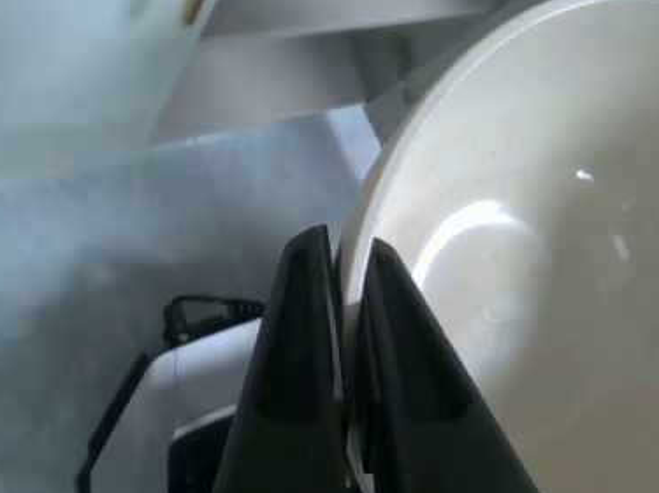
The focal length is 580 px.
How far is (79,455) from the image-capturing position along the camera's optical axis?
2.586 ft

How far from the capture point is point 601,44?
5.20 inches

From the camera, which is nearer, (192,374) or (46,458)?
(192,374)

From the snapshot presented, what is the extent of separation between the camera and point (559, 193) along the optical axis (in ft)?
0.552

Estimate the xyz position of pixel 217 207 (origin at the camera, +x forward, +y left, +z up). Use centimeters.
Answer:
(90.0, 17.9, 6.1)

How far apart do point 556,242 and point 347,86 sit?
752 millimetres

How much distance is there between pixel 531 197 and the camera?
0.168 metres

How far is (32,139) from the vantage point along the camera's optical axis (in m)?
0.515

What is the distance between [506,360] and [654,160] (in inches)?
2.68

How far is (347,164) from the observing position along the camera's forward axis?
3.284 ft

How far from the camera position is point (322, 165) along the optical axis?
38.59 inches

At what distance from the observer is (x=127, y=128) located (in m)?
0.593

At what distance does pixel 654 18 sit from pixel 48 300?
2.678 ft

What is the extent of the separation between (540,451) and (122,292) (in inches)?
29.93

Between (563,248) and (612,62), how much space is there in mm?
55

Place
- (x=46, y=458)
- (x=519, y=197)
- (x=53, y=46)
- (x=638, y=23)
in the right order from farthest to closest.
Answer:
(x=46, y=458) > (x=53, y=46) > (x=519, y=197) > (x=638, y=23)

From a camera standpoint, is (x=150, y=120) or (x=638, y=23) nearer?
(x=638, y=23)

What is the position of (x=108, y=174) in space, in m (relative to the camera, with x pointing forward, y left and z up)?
(0.833, 0.328, 0.106)

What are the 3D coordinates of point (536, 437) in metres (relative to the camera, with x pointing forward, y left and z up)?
(0.167, -0.060, -0.056)

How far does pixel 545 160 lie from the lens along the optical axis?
162 millimetres

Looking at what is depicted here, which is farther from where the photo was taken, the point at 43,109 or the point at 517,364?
the point at 43,109

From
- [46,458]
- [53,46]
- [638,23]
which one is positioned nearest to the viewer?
[638,23]

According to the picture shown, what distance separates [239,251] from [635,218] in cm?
77.9
